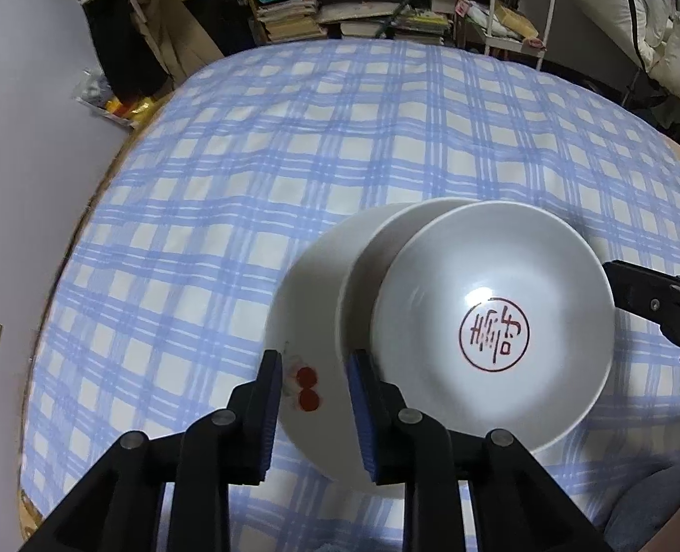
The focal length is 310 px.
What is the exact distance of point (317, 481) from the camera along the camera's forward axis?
0.170 meters

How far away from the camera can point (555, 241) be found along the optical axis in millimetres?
121

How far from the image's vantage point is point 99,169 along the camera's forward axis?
0.855 meters

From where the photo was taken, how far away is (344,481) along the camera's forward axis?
14.5 centimetres

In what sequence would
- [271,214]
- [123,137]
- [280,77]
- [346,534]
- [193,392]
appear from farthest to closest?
[123,137] → [280,77] → [271,214] → [193,392] → [346,534]

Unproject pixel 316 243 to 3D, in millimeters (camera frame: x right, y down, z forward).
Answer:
(-15, -21, 195)

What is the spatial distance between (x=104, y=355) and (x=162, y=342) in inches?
3.02

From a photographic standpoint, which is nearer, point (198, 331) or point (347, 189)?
point (198, 331)

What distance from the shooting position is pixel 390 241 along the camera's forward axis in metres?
0.153

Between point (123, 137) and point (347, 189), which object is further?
point (123, 137)

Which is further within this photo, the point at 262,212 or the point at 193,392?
the point at 262,212

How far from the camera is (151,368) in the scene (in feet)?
0.686

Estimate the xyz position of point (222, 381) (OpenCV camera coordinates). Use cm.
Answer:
(-8.5, 7.7, 20.3)

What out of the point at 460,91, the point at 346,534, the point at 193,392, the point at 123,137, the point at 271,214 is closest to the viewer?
the point at 346,534

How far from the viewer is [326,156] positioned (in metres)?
0.269

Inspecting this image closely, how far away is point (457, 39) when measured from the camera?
2.501 feet

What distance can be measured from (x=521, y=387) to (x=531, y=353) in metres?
0.019

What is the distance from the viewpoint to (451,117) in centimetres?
27.3

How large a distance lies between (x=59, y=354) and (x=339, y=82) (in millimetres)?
463

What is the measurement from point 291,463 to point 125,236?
0.926 ft

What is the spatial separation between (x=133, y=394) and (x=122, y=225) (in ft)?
0.638

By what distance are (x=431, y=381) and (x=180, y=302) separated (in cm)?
20.0

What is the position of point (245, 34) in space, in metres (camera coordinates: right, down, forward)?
(-0.310, -0.862, 0.794)
